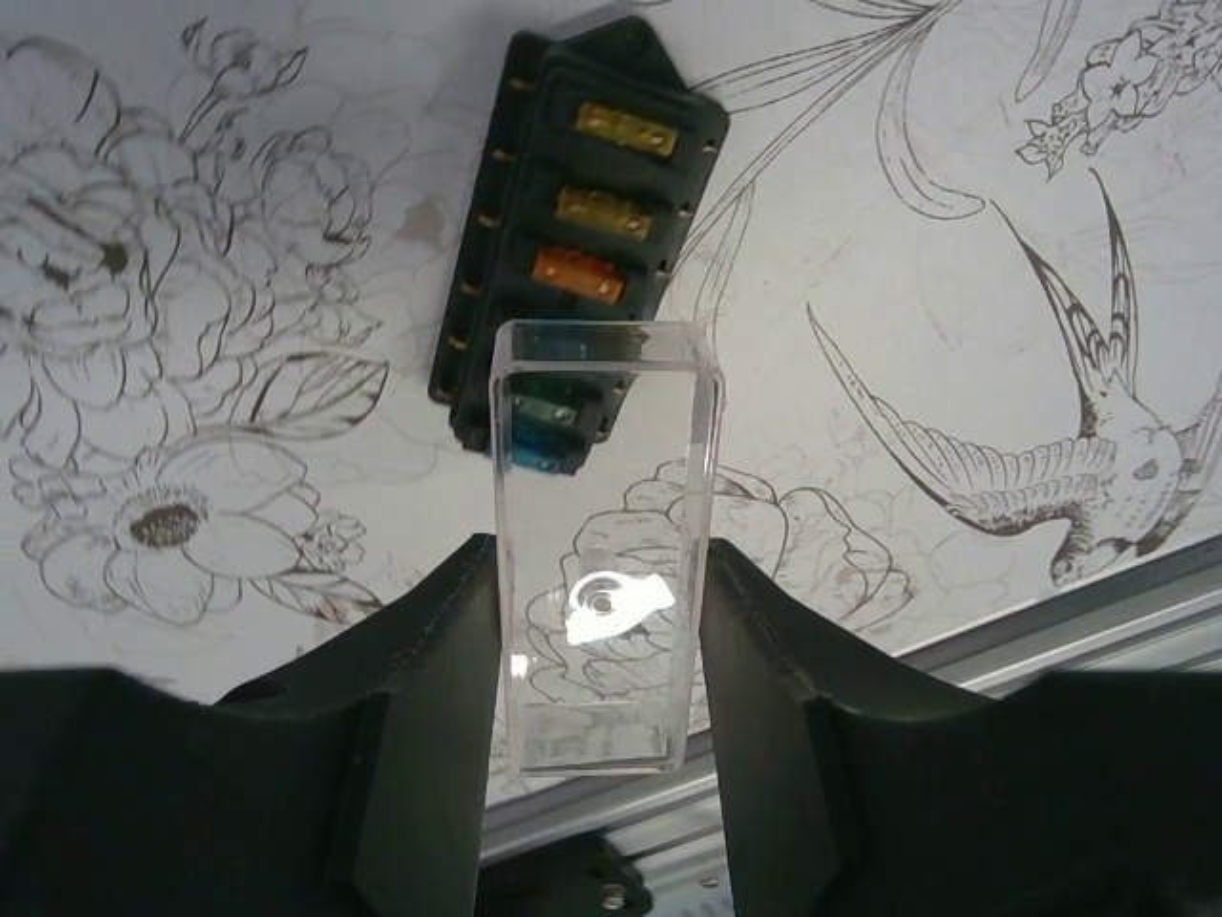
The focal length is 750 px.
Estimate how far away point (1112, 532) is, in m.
0.27
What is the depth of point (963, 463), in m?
0.24
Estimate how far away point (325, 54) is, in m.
0.16
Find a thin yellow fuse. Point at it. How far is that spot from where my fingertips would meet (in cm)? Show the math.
Where the fingertips would meet: at (580, 551), depth ≈ 15.0 cm
Thin yellow fuse: at (621, 128), depth ≈ 14.7 cm
Forward = object depth − fingertip depth = 14.7 − 15.0 = -0.3 cm
Right of the fingertips ≈ 0.8 cm
Down from the fingertips ≈ -8.3 cm
Total distance = √(forward² + right² + down²) = √((-0.3)² + 0.8² + (-8.3)²) = 8.3 cm
